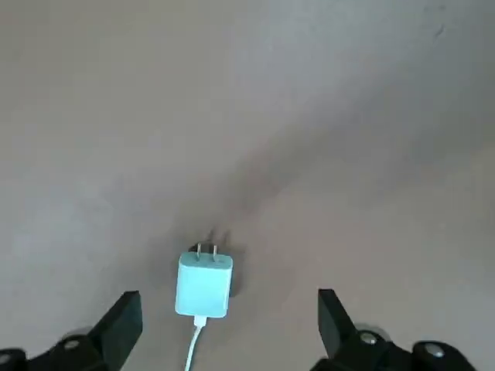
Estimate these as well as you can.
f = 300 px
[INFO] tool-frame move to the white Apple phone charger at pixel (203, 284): Left 2.6cm / down 3.0cm / forward 7.3cm.
